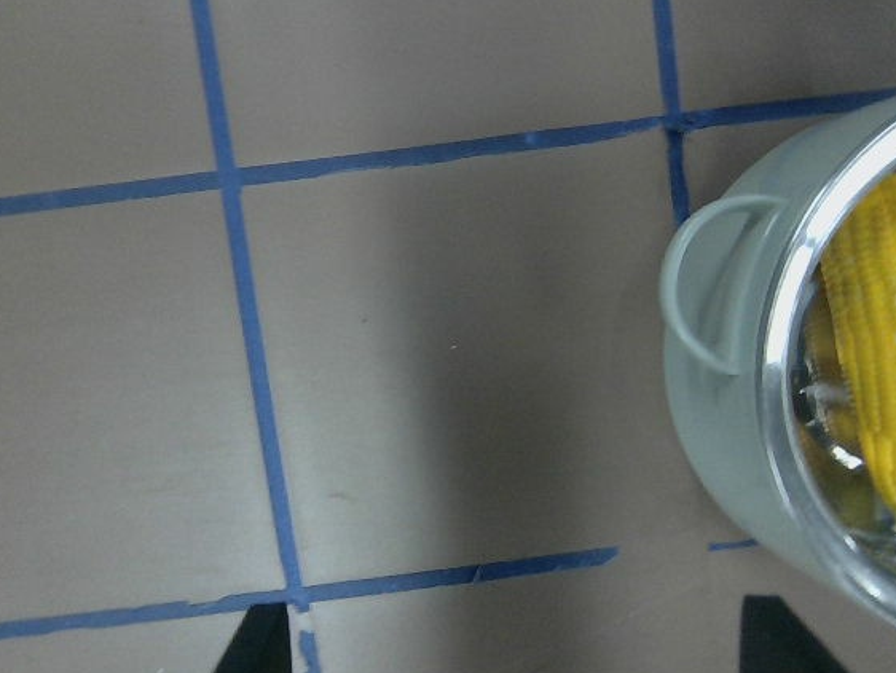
Q1. How close are the fingertips to the pot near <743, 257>, distance-wise?
A) 0.386m B) 0.101m C) 0.198m
A1. C)

Q2. How far above or below the gripper's pointing line is the corn near <885, 265> in the wrist camera image?
A) 0.076m down B) 0.076m up
A2. B)

Q3. lateral delta fingertips to the corn near <885, 265>
A) 0.175m to the right B) 0.175m to the left
A3. A)

Q4. Determine if the end effector, advanced 0.25m along its pointing direction, would still be short of the corn near <885, 265>.
A) No B) Yes
A4. A)

